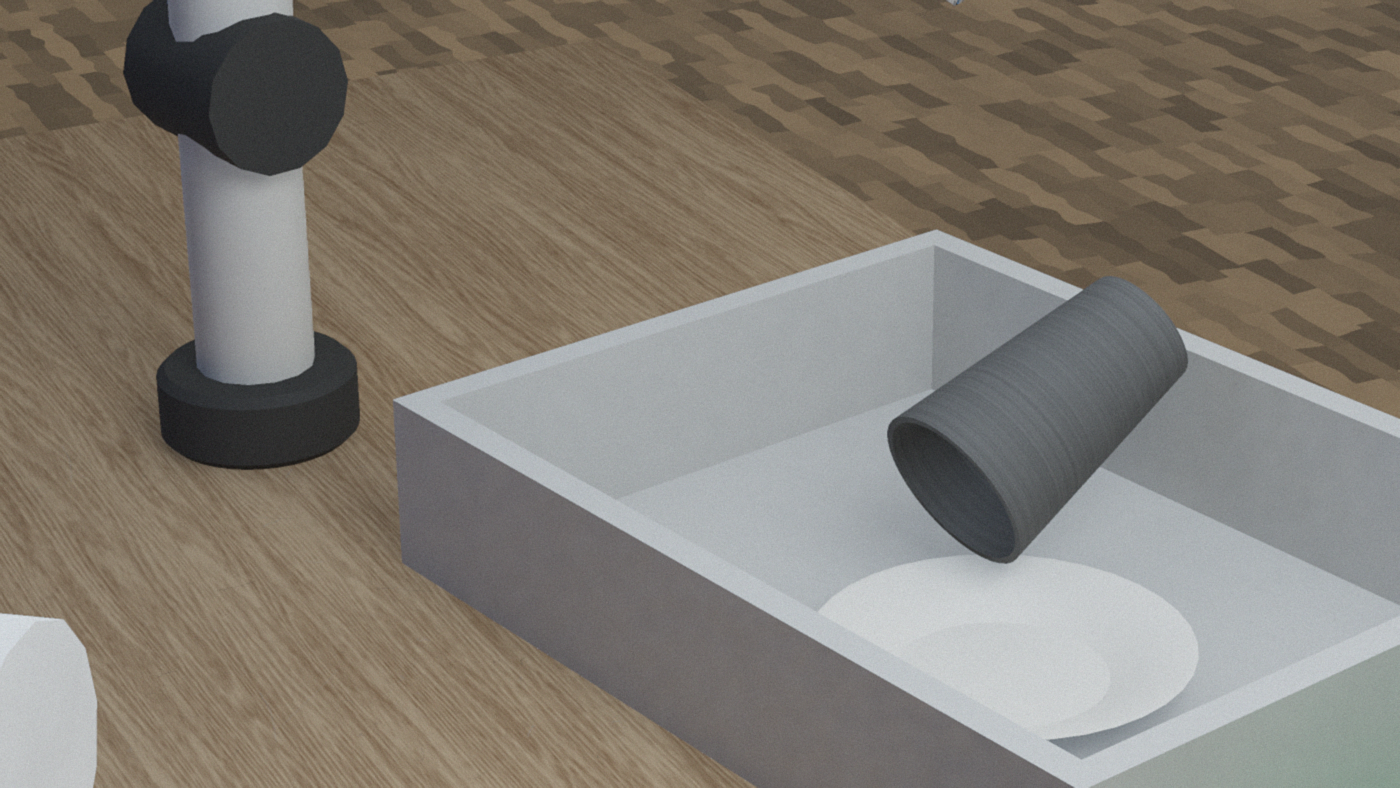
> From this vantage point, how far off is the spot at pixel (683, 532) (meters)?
1.36 m
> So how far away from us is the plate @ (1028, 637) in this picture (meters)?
1.27 m
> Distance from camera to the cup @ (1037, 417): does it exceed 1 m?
Yep
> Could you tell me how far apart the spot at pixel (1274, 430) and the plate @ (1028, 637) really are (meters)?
0.15 m
